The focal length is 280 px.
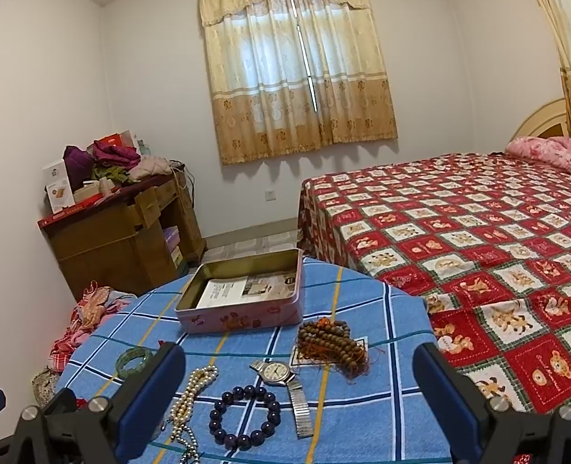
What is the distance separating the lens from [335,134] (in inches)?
83.61

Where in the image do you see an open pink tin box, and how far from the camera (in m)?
(242, 293), 0.489 m

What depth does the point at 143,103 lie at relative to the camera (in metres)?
2.010

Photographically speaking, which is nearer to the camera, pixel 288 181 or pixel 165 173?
pixel 165 173

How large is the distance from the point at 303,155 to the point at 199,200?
0.961m

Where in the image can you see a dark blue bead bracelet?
(244, 418)

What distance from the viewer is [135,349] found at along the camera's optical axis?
0.375m

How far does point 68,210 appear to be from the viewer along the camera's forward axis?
3.585ft

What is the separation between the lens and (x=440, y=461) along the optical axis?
0.478 ft

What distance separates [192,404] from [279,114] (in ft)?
7.154

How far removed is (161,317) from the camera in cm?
46.6

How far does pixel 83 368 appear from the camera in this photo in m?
0.341

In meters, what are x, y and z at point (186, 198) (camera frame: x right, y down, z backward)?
(-0.798, -0.286, -2.167)

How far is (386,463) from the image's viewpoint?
0.161 metres

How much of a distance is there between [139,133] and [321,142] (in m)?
1.554

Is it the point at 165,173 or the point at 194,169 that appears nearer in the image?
the point at 165,173

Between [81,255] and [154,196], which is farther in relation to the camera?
[154,196]

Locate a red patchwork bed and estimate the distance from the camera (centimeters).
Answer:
(511, 250), 42.4 centimeters

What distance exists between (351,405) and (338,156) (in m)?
2.294

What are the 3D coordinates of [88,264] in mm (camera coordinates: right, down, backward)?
(-1037, 135, -1213)

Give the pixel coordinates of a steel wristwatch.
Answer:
[282,377]
